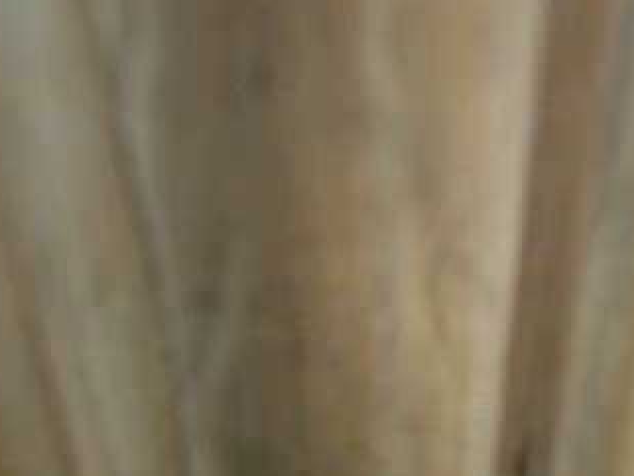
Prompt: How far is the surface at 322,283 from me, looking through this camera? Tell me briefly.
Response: Depth: 4.6 cm.

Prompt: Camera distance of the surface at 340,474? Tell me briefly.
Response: Around 4.8 cm.

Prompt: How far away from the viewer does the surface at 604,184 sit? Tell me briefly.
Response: It's roughly 4.7 cm from the lens.

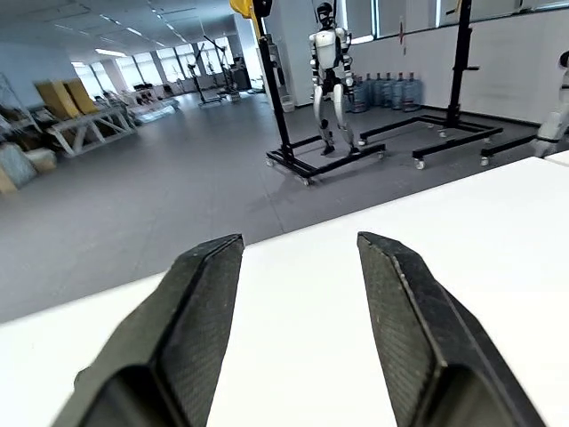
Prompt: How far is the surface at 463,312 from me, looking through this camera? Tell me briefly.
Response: Depth: 5.9 cm.

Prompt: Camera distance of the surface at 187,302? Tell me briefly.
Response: Around 6.0 cm.

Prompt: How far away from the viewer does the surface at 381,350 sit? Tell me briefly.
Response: It's roughly 7.7 cm from the lens.

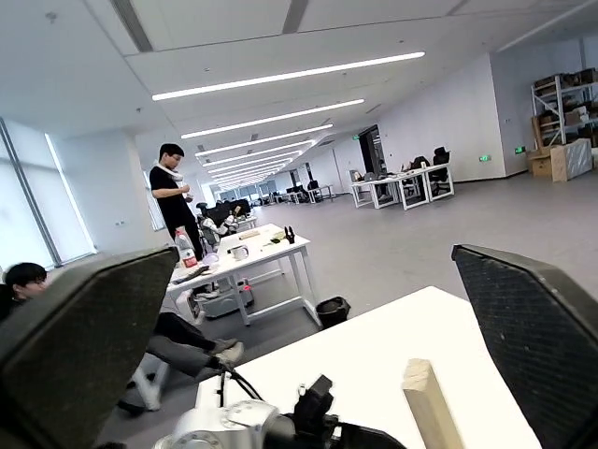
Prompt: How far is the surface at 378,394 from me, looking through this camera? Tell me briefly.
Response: Depth: 52.1 cm.

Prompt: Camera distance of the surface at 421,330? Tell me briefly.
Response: Around 66.6 cm.

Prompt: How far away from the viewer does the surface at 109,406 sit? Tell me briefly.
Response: It's roughly 6.4 cm from the lens.

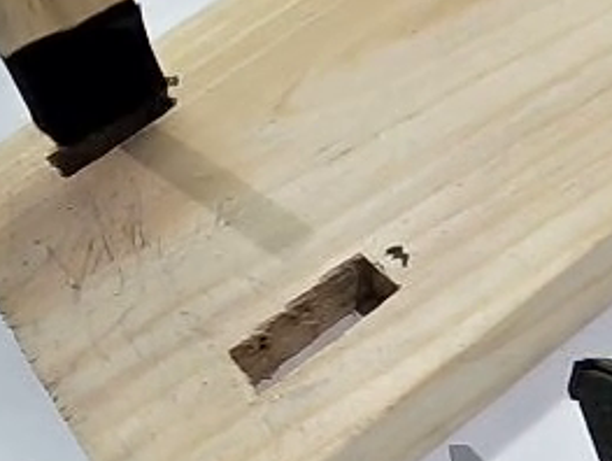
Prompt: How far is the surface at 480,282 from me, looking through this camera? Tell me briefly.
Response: Depth: 13.4 cm.

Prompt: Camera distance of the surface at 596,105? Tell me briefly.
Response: Around 15.9 cm.

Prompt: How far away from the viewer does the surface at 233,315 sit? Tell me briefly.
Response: It's roughly 13.9 cm from the lens.

